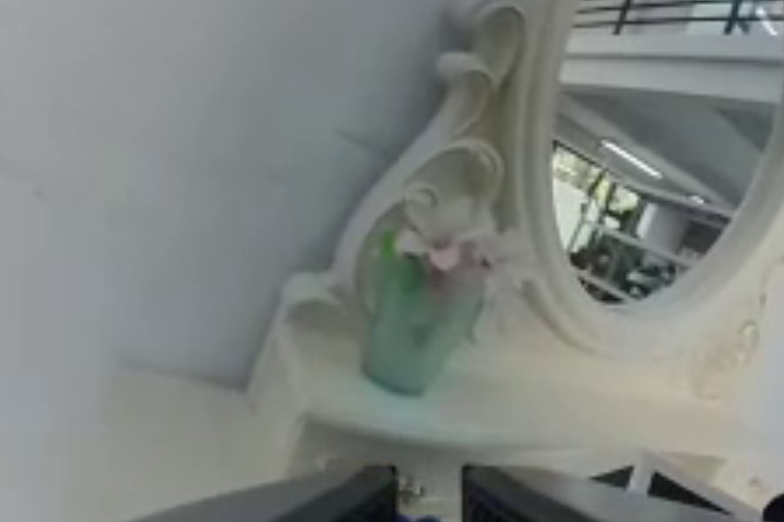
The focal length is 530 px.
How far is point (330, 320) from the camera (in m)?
0.43
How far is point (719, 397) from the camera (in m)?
0.73
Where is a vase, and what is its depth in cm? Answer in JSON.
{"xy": [428, 310], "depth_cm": 37.6}
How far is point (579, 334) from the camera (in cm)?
56.2
